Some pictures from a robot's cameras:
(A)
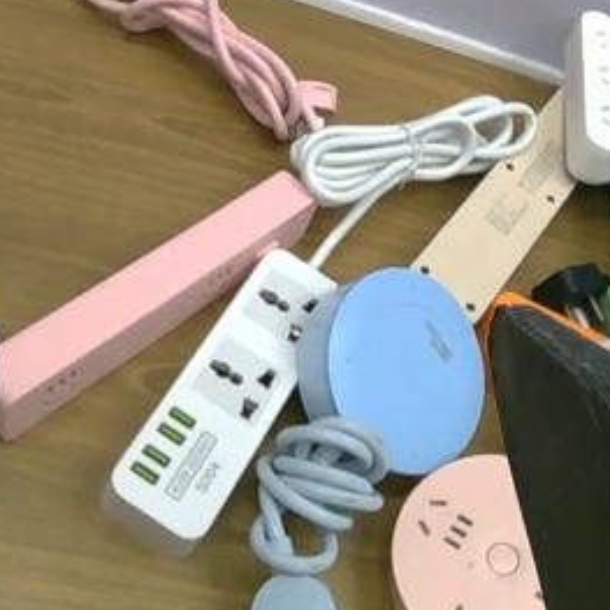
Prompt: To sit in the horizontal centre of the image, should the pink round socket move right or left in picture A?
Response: left

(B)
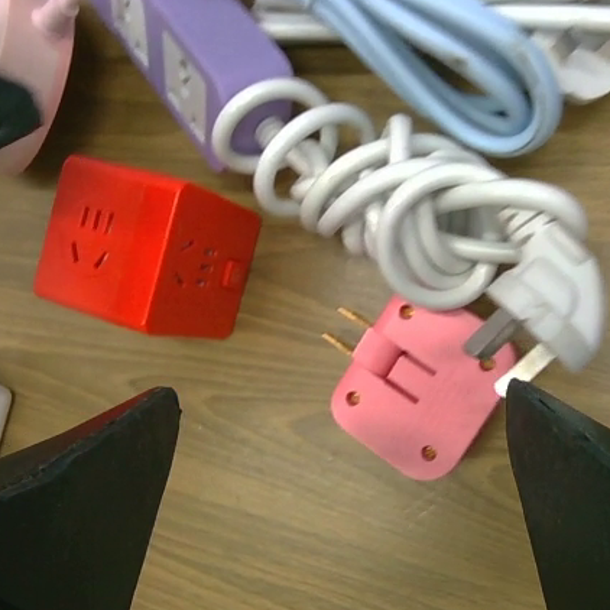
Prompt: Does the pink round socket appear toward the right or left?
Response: left

